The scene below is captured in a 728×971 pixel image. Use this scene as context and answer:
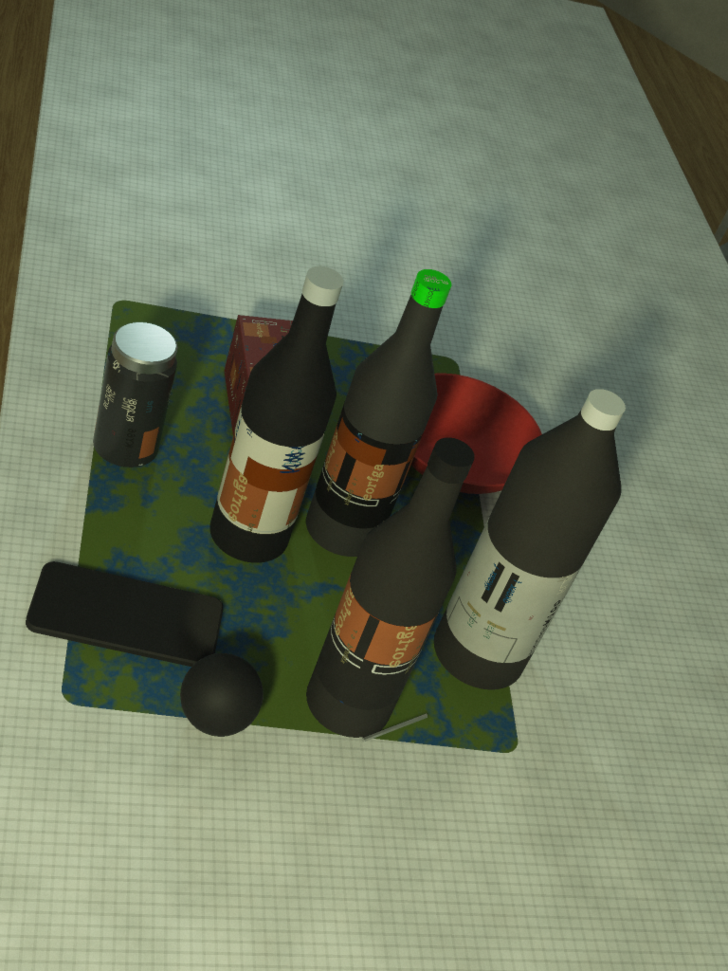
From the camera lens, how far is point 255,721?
111.8 centimetres

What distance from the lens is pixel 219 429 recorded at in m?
1.36

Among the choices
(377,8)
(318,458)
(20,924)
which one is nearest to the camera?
(20,924)

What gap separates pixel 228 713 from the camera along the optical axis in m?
1.06

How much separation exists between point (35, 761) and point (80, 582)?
0.590ft

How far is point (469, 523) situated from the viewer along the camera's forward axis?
1356mm

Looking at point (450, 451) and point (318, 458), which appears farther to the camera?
point (318, 458)

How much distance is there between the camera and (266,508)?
1.19 m

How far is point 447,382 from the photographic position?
144.3 cm

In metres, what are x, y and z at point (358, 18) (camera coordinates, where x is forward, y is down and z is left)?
(2.113, -0.734, 0.008)

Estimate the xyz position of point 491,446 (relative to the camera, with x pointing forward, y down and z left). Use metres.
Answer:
(1.439, -0.042, -0.137)

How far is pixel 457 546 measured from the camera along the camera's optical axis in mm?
1328

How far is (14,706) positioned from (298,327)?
0.38m

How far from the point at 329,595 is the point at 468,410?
1.036 feet

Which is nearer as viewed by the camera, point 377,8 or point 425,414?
point 425,414

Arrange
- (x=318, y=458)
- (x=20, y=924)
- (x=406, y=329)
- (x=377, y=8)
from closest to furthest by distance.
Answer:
(x=20, y=924) < (x=406, y=329) < (x=318, y=458) < (x=377, y=8)

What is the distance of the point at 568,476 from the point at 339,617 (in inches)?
8.34

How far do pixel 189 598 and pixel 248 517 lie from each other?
0.09 meters

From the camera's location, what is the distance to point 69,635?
1.12 metres

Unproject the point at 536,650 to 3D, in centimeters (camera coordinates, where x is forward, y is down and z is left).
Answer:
(125.8, 15.4, -16.1)

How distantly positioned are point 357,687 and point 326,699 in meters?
0.04

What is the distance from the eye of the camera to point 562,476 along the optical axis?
1045 millimetres
